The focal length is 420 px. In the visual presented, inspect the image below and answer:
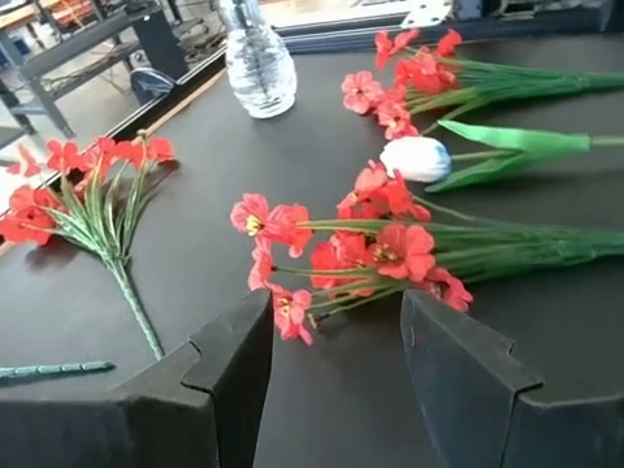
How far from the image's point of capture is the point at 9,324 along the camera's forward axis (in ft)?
1.065

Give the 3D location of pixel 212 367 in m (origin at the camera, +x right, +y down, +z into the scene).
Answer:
(-0.015, 0.021, 0.064)

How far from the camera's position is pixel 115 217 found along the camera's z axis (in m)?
0.395

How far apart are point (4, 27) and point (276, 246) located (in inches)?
153.29

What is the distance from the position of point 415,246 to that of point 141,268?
0.730 feet

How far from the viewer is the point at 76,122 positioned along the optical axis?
11.529ft

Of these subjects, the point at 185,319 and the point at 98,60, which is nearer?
the point at 185,319

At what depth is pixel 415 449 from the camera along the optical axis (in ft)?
0.611

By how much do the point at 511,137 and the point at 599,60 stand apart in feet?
0.632

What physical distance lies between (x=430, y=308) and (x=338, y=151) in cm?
31.5

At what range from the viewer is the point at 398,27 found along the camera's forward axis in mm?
540

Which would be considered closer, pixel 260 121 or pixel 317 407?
pixel 317 407

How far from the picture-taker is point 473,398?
0.070 m

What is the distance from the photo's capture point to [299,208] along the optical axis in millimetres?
226

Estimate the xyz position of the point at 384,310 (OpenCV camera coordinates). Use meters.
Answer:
(0.042, 0.044, 0.245)

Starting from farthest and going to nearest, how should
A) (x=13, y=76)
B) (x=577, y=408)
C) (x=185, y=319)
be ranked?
(x=13, y=76)
(x=185, y=319)
(x=577, y=408)

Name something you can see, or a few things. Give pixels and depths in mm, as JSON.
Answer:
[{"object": "red sprig", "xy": [355, 247], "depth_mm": 243}]

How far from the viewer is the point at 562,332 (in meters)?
0.209
